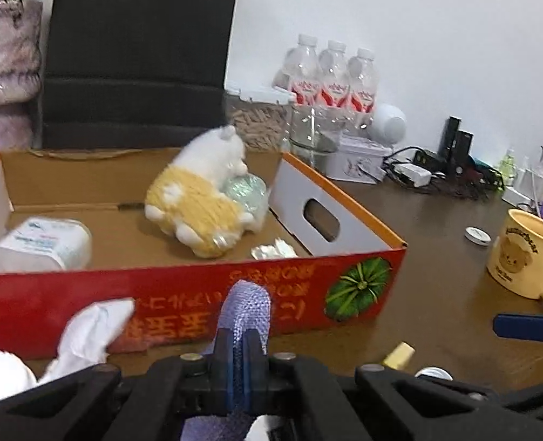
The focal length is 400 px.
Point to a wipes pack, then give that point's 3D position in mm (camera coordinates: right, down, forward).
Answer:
[47, 245], at (-157, 17, 254)

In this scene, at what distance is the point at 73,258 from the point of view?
0.266 meters

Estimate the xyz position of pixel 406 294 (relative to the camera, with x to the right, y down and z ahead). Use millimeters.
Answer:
(132, 70, 374)

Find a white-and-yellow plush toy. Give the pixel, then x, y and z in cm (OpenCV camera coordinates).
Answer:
[198,197], at (-6.3, -2.0, 34.7)

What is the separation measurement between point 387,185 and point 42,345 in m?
0.606

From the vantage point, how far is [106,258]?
1.094ft

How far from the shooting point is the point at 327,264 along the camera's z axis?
266mm

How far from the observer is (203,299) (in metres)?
0.238

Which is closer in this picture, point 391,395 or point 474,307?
point 391,395

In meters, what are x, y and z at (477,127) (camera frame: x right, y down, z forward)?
(0.521, -0.238, 0.905)

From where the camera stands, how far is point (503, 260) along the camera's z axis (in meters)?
0.427

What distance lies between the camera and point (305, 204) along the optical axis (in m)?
0.428

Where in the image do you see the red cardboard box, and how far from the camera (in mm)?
(80,305), 205 mm

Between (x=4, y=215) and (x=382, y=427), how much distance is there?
1.306 feet

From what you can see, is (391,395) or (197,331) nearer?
(391,395)

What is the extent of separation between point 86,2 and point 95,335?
1.484 ft

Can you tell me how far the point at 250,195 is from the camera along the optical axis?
0.401 m

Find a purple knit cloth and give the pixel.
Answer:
(244,310)

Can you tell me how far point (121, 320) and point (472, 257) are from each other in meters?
0.447

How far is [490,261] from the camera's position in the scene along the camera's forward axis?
1.496 feet

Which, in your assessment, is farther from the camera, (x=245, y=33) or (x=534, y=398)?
(x=245, y=33)
